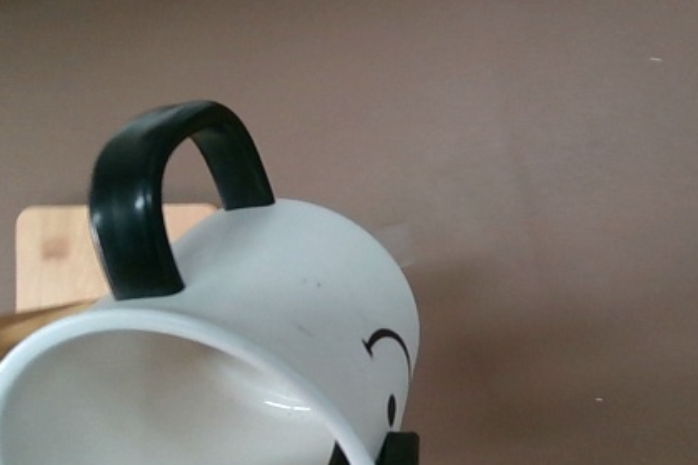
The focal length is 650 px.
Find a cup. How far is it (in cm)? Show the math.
Location: (249, 349)
Opposite edges: (80, 314), (376, 459)
Span in pixels = √((376 - 80)² + (459 - 314)²) = 330 px
Actual span ≈ 6.7 cm
Depth = focal length · actual span / span in pixels = 650 · 6.7 / 330 = 13.2 cm
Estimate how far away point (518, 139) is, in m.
0.44
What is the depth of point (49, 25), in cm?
48.5
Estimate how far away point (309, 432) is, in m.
0.22
